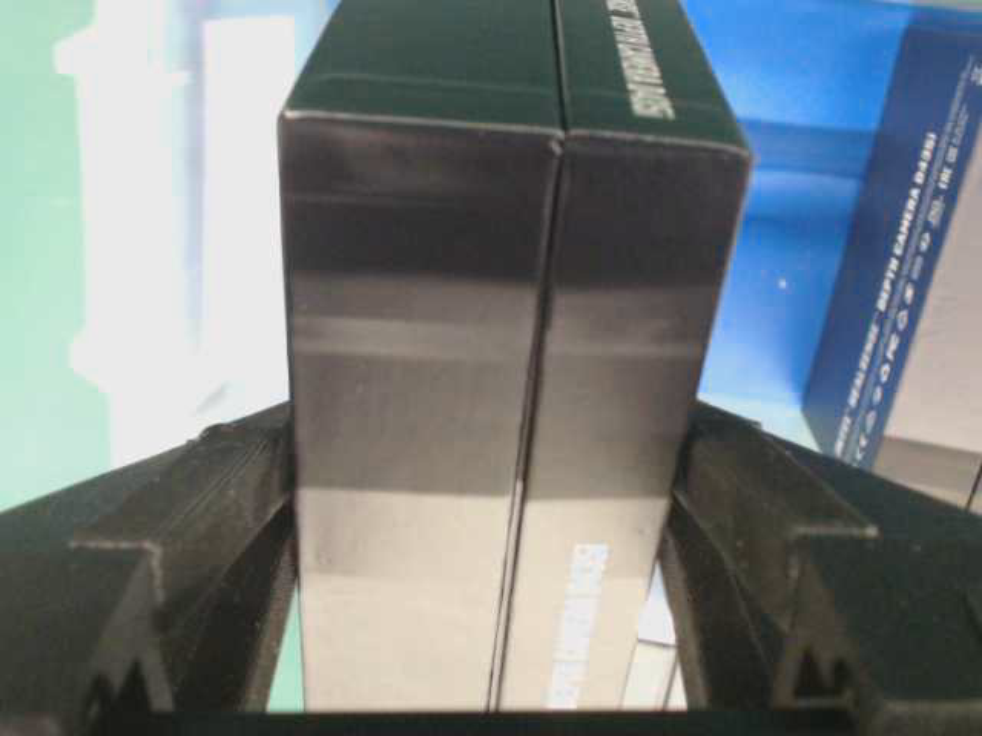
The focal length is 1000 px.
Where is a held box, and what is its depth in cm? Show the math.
Location: (508, 384)
Endpoints: (289, 355), (703, 355)
Size in the image = 703 - 289 = 414 px
Real size ≈ 4.8 cm
Depth = focal length · real size / size in the image = 1000 · 4.8 / 414 = 11.6 cm
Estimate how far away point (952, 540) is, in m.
0.09
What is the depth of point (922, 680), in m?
0.08
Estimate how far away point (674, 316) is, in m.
0.11
